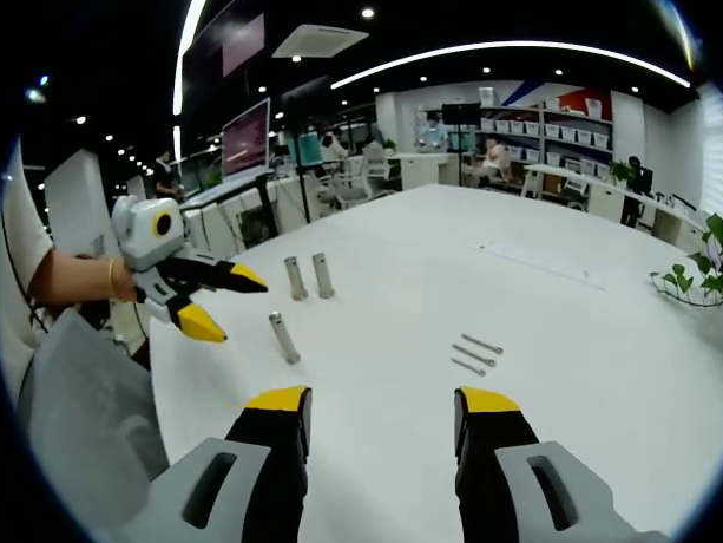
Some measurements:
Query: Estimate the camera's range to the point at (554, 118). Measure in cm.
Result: 294.3 cm
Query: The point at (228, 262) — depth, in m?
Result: 0.261 m
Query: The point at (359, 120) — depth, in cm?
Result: 577.7 cm
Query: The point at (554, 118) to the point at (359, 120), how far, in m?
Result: 4.742 m
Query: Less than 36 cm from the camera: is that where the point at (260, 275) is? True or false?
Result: false
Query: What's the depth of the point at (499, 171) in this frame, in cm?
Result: 364.2 cm
